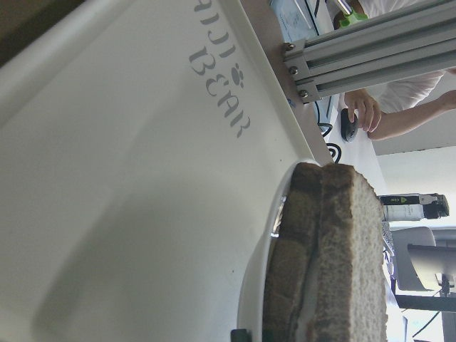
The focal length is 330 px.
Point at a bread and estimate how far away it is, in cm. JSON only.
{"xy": [340, 204], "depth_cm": 14.7}
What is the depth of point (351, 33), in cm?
32.9
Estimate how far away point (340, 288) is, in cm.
12.8
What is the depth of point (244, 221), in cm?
26.0
